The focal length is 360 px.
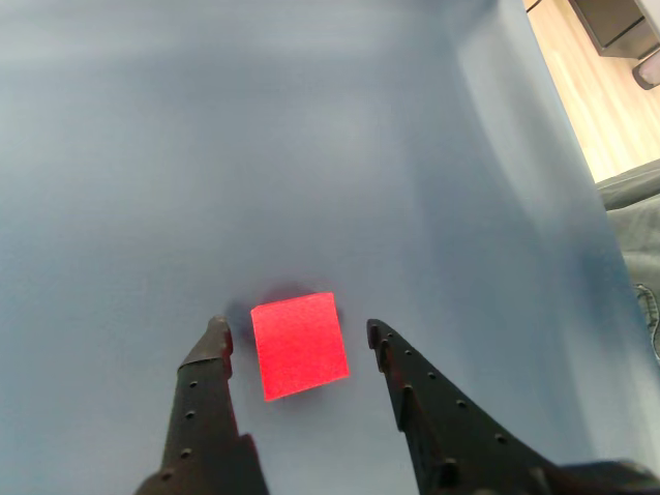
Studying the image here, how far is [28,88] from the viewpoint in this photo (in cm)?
16.2

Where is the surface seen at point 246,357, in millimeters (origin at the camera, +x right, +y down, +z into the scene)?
(-39, 51, 166)

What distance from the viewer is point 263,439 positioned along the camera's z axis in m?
0.163

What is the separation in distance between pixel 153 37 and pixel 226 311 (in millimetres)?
143

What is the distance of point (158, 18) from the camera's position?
0.187 m

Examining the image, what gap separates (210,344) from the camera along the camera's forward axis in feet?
0.401

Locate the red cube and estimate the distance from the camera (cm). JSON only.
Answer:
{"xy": [299, 343], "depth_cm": 14.8}

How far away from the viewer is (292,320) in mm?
149

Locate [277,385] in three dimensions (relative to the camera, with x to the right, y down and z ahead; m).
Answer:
(-0.021, 0.056, 0.144)

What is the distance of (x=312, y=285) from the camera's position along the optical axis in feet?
0.597

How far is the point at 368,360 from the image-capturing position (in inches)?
7.16

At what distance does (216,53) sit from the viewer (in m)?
0.191
